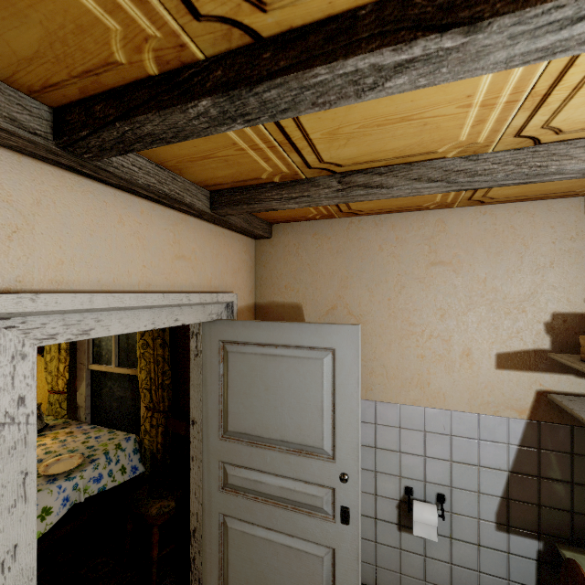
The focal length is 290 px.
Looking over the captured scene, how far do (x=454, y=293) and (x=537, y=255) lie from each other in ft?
1.80

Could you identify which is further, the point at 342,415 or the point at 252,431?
the point at 252,431

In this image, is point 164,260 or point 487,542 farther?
point 487,542

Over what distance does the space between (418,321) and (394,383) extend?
512 millimetres

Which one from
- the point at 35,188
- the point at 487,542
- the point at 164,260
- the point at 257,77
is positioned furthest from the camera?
the point at 487,542

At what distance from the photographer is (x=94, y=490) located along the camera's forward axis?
8.00 ft

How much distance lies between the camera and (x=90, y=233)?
4.13ft

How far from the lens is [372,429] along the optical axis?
2.30 meters

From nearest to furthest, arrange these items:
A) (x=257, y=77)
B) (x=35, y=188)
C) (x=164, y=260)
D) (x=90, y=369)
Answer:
(x=257, y=77) < (x=35, y=188) < (x=164, y=260) < (x=90, y=369)

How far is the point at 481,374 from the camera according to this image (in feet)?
6.72

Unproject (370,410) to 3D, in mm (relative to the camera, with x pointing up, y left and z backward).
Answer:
(-935, -617, -2311)

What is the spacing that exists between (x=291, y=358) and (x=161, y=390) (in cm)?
166

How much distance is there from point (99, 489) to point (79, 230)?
2408 mm

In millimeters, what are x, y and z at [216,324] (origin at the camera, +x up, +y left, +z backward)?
(-229, 538, -2062)

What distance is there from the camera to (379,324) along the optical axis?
2.29 metres

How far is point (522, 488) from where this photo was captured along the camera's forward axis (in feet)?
6.45

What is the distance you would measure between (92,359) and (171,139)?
3476 mm

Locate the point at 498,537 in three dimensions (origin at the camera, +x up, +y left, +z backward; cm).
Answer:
(-169, -142, -201)

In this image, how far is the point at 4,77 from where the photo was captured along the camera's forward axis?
2.71ft

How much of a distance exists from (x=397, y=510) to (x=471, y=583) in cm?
63

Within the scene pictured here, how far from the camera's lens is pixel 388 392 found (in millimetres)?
2266

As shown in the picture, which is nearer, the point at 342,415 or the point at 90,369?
the point at 342,415

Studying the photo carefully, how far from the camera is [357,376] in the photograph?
1721 mm
